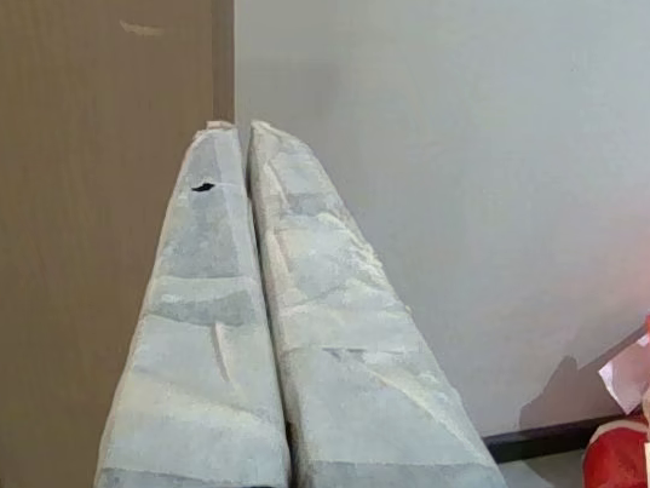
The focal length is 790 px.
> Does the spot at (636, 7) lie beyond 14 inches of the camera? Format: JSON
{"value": true}
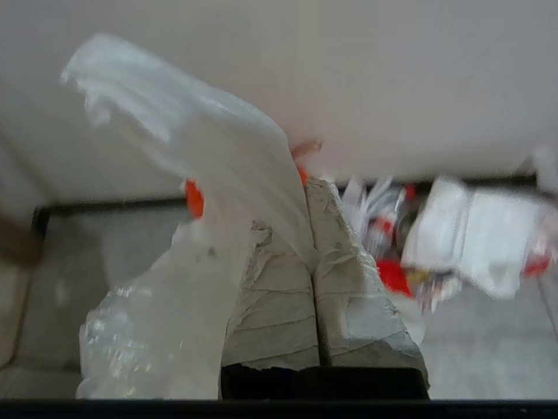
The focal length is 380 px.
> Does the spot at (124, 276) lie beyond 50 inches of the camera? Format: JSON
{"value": false}
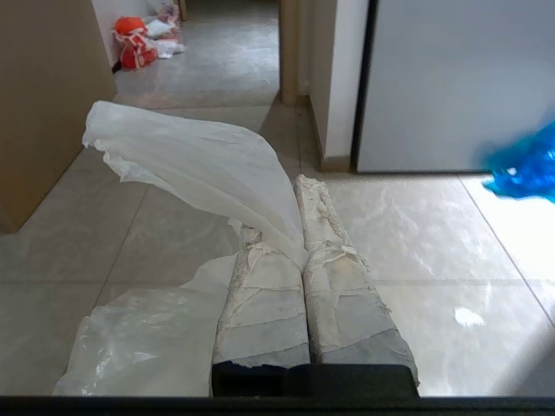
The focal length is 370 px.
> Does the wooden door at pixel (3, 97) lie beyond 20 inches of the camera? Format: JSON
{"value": true}
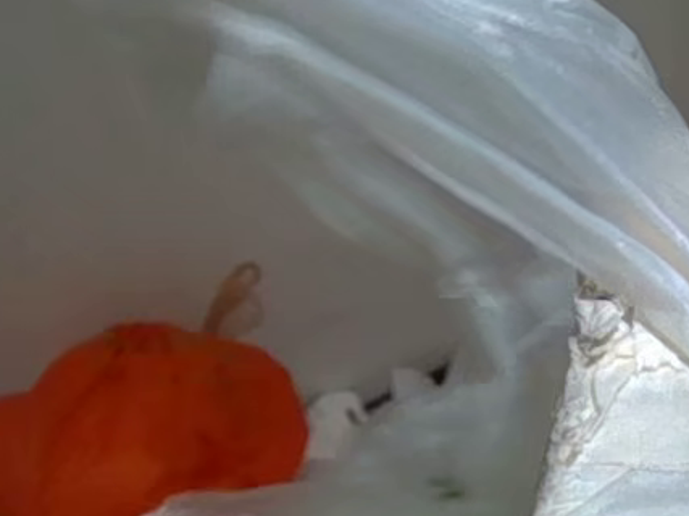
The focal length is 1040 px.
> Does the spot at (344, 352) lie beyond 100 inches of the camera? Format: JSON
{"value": false}
